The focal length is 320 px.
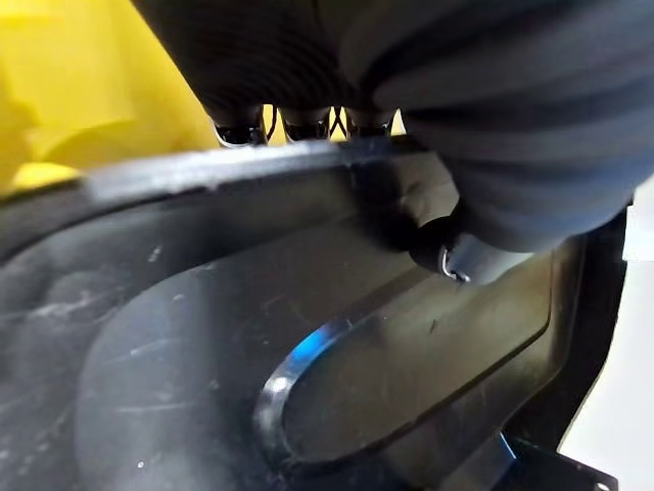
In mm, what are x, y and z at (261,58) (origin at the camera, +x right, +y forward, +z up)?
(-15, 67, 43)

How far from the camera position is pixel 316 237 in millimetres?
78

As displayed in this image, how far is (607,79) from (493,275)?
2.07 inches

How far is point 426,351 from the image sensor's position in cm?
11.2

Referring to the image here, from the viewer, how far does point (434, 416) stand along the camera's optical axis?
0.125m

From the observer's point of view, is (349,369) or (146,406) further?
(349,369)

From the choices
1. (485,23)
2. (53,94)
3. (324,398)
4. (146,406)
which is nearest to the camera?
(485,23)

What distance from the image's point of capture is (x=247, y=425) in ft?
0.264

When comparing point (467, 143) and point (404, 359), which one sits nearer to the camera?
point (467, 143)

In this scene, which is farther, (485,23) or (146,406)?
(146,406)

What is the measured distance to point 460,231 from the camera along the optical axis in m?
0.079

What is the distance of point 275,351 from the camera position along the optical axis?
0.080m

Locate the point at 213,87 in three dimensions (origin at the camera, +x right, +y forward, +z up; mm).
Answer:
(-29, 77, 42)

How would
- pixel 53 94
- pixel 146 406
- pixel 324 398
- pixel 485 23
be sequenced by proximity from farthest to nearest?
pixel 53 94 > pixel 324 398 > pixel 146 406 > pixel 485 23

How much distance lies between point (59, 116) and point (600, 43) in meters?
0.185

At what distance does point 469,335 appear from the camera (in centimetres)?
12.5

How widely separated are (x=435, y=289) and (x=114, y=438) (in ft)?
0.305

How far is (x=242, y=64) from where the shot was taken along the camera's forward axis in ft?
0.226

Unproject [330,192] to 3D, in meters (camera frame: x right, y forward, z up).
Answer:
(-0.001, 0.077, 0.017)

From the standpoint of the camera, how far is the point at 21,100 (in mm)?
130

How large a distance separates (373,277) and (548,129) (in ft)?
0.178

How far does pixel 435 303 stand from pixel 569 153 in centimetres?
6.8

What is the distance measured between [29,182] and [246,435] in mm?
146
